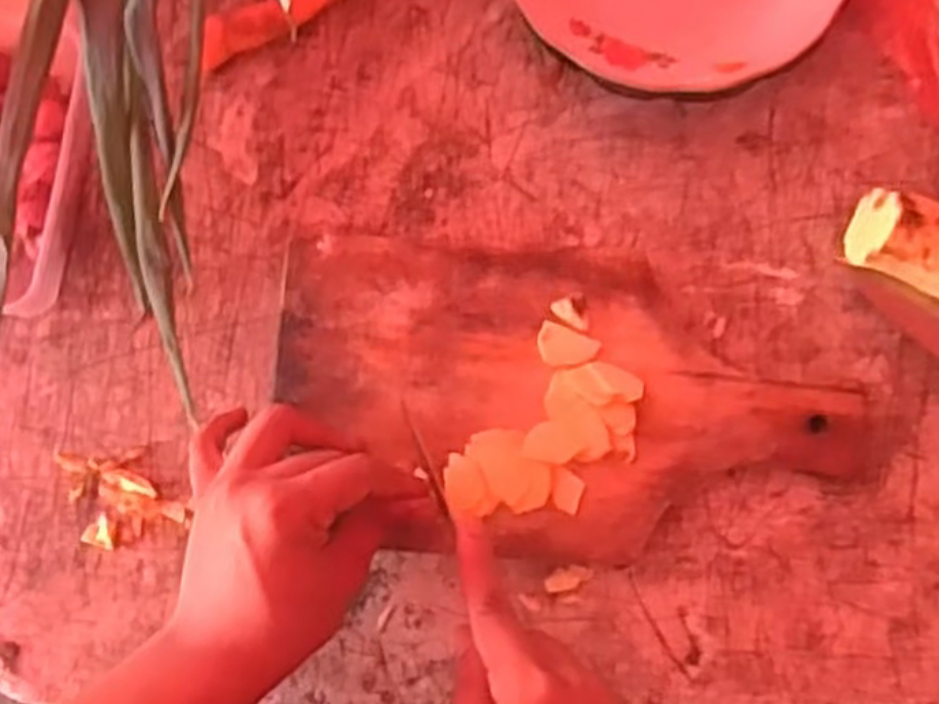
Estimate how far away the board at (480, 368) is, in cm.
52.6
